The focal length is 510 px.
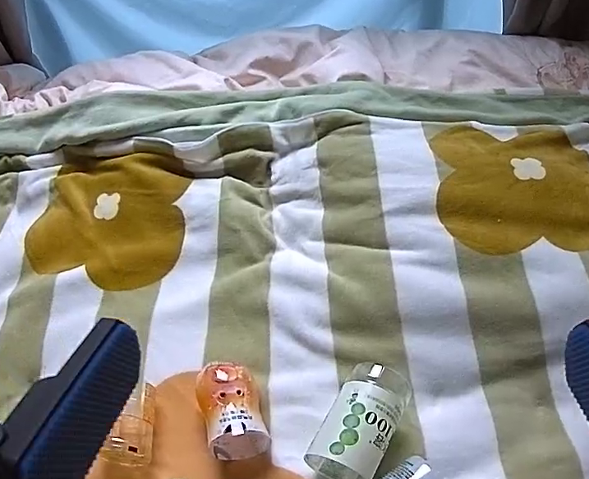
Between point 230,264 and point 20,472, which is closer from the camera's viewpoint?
point 20,472

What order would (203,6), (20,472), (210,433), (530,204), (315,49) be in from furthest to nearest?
(203,6), (315,49), (530,204), (210,433), (20,472)

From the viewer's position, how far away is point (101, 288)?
23.26 inches

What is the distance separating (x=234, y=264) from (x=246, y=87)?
0.317 meters

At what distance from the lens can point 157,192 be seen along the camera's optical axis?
654 mm

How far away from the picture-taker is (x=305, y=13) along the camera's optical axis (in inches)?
40.75

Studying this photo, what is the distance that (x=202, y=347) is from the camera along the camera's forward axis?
1.767 feet

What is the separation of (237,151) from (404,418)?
1.325ft

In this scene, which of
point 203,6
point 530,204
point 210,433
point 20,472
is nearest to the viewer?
point 20,472

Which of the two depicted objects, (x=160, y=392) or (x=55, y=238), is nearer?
(x=160, y=392)

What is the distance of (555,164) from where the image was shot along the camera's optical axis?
1.909 feet

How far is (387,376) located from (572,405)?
199 millimetres

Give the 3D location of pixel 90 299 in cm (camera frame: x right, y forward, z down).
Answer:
(-25.0, 58.3, 7.7)

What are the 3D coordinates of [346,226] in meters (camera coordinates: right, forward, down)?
(0.061, 0.593, -0.015)

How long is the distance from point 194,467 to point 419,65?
0.685 m

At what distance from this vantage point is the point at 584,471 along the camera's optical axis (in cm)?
38.6

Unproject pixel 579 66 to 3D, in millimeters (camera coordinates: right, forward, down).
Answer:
(509, 766, -302)

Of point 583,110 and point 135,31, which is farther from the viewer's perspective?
point 135,31

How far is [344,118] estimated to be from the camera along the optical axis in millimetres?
671

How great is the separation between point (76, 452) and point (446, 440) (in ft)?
1.413

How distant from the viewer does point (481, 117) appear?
691 mm

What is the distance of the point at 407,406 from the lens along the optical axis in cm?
47.7

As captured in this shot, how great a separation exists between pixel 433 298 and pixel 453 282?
0.095 ft
